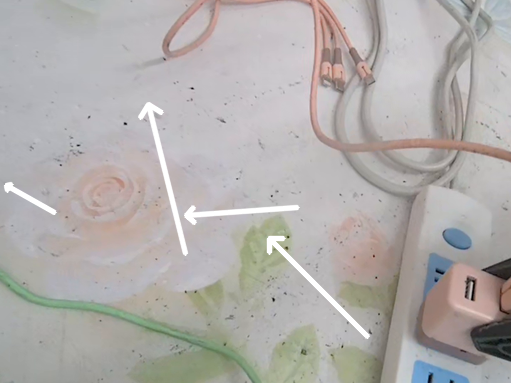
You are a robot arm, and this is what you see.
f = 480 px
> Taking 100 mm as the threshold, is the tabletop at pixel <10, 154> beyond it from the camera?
yes
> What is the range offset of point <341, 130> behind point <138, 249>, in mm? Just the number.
65
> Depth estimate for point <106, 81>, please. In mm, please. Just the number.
351
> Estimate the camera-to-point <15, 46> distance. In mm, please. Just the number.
355
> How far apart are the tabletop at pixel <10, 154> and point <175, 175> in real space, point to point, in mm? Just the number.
85
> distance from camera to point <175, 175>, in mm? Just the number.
319
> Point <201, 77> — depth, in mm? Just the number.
365
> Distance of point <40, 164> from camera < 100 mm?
no
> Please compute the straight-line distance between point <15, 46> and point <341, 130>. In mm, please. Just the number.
209
